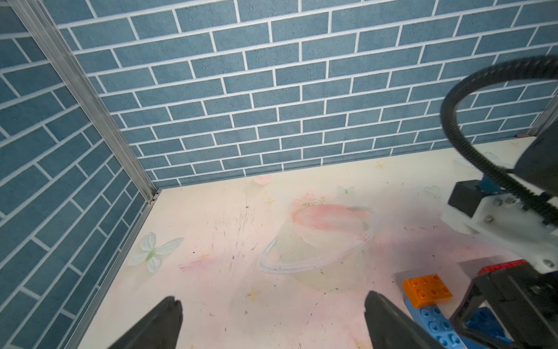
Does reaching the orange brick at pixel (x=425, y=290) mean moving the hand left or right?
right
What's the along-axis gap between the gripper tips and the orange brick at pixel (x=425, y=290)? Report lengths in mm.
114
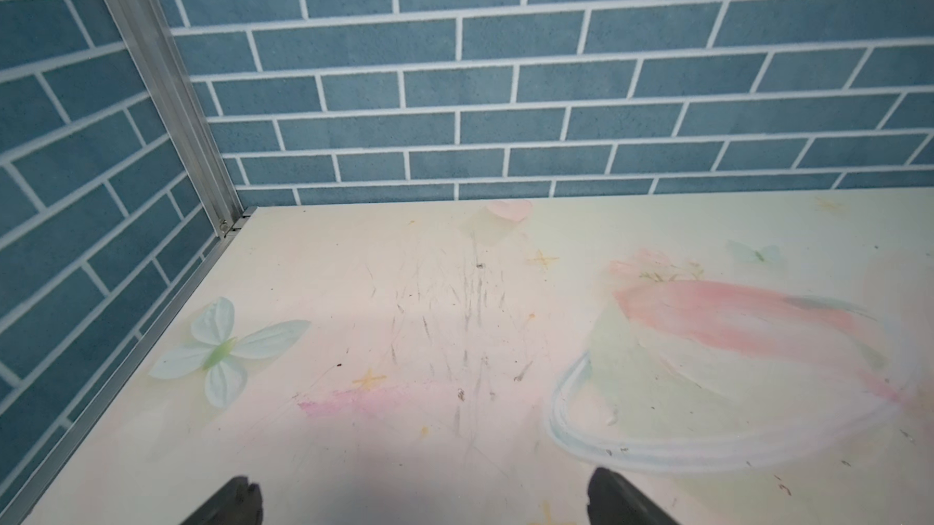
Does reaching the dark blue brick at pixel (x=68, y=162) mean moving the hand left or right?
left
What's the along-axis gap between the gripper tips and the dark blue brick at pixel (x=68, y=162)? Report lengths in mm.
232
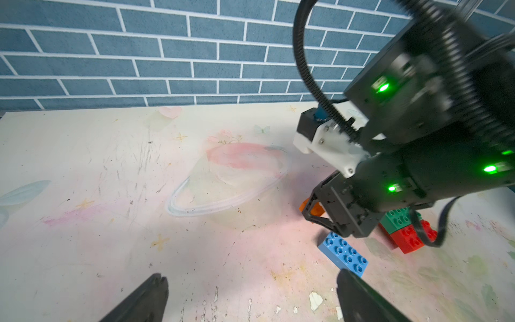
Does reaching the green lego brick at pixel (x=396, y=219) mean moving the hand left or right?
right
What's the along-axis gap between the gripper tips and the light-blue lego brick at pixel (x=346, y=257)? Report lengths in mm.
113
